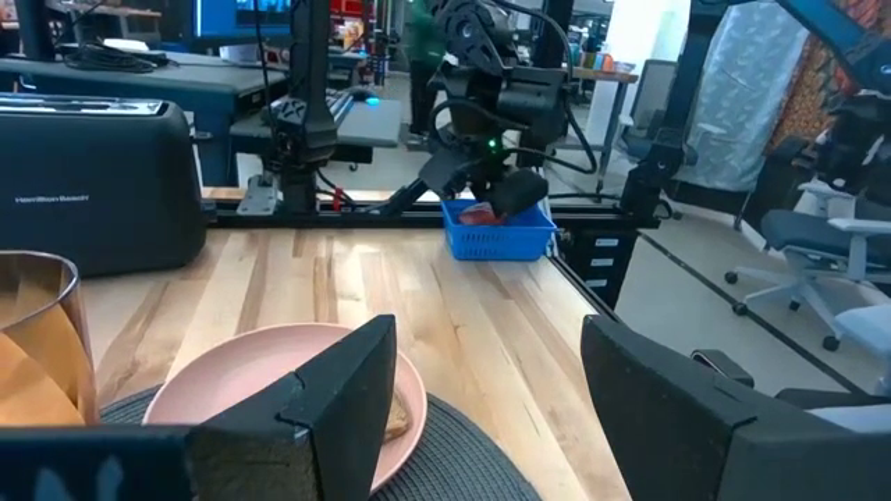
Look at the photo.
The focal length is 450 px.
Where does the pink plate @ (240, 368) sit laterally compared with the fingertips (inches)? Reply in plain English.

Taken left-right from the claw, the pink plate @ (240, 368) is located 7.5 in to the left.

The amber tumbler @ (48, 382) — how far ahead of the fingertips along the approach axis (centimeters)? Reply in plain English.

Along the tool axis, the amber tumbler @ (48, 382) sits beyond the tool tip by 7.6 cm.

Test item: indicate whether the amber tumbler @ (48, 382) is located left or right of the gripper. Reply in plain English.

With respect to the fingers, the amber tumbler @ (48, 382) is located on the left.

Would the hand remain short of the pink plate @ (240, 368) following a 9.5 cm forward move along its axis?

yep

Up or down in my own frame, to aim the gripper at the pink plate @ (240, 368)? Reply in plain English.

To aim directly at the pink plate @ (240, 368), the end effector must shift, in its own frame, down.

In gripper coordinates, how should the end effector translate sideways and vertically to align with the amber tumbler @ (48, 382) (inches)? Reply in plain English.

The sideways and vertical offset from the gripper's axis to the amber tumbler @ (48, 382) is 7.7 in to the left and 2.7 in down.

